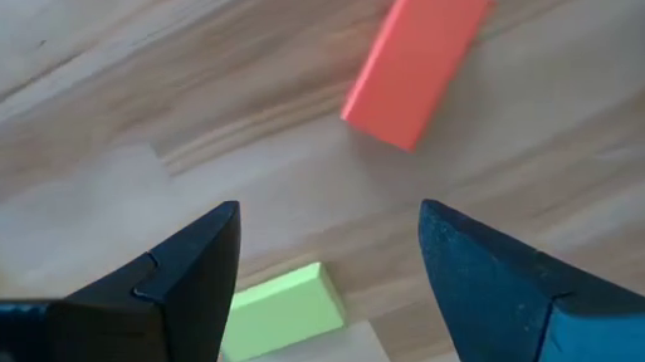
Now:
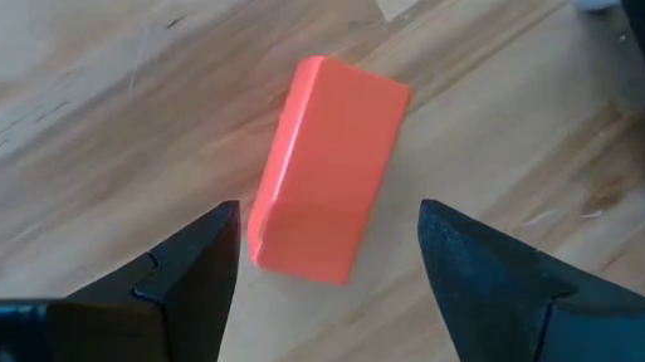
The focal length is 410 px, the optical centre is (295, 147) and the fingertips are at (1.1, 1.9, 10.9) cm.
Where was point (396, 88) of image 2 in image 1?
out of view
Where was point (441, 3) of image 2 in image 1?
out of view
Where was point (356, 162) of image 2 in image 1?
[435, 54]
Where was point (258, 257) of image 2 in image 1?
[346, 117]
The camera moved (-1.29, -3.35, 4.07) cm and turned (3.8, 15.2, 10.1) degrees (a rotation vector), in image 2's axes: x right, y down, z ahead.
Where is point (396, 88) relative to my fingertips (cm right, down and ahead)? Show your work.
Same point in image 1: out of view, so can't triangulate
Estimated depth ≈ 11.7 cm
Right of the camera = (x − centre x) × depth ÷ focal length = (396 − 295) × 11.7 ÷ 410 = 2.9 cm
Down from the camera = (y − centre y) × depth ÷ focal length = (88 − 147) × 11.7 ÷ 410 = -1.7 cm
From the fingertips = (right, down, depth) − fingertips = (2.9, -1.7, 11.7) − (1.1, 1.9, 10.9) = (1.8, -3.6, 0.8) cm
If I closed now, would that point be between the fingertips? no
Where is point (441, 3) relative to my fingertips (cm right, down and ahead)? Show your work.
Same point in image 1: out of view, so can't triangulate
Estimated depth ≈ 14.5 cm
Right of the camera = (x − centre x) × depth ÷ focal length = (441 − 295) × 14.5 ÷ 410 = 5.2 cm
Down from the camera = (y − centre y) × depth ÷ focal length = (3 − 147) × 14.5 ÷ 410 = -5.1 cm
From the fingertips = (right, down, depth) − fingertips = (5.2, -5.1, 14.5) − (1.1, 1.9, 10.9) = (4.1, -7.0, 3.6) cm
If I closed now, would that point be between the fingertips? no
